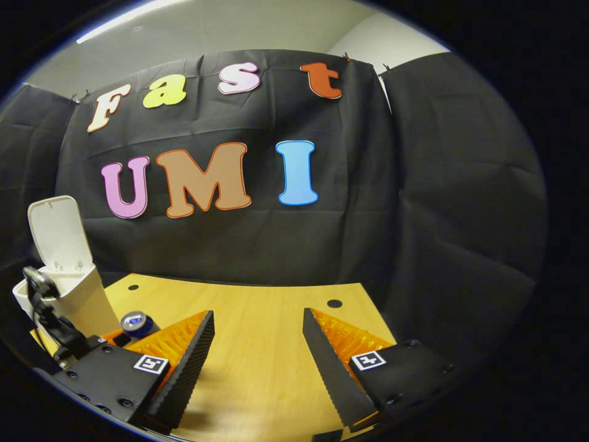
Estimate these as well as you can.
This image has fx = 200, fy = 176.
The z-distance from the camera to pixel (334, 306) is 68.3 centimetres.
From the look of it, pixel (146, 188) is 71.8 centimetres from the camera.
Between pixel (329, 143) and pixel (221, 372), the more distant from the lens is pixel (329, 143).
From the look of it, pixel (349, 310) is 65.6 centimetres from the camera.
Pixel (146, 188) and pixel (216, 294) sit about 62.0 centimetres from each other.
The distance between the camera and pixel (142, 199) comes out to 71.1 centimetres.
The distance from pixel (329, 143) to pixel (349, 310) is 76.9 centimetres.
